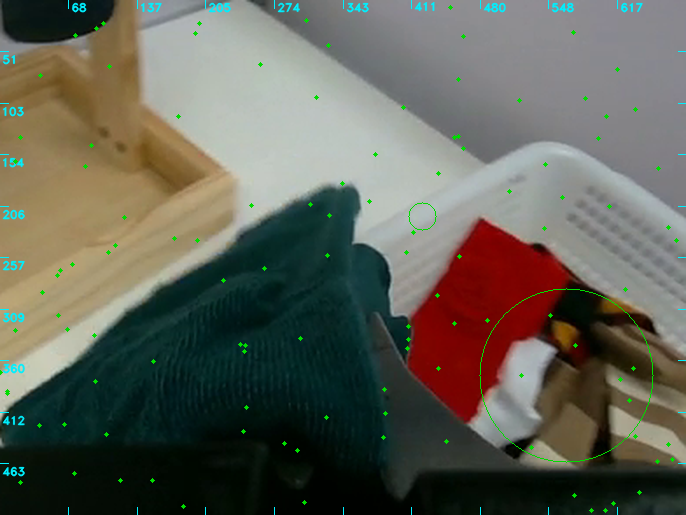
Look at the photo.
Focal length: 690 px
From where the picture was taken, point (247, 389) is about 8.4 cm away.
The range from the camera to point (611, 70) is 58.9 cm.
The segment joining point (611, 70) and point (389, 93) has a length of 26.5 cm.
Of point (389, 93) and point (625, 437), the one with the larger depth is point (389, 93).
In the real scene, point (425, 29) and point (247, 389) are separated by 67.7 cm, point to point.
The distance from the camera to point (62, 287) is 45.1 cm.
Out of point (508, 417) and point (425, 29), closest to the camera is point (508, 417).
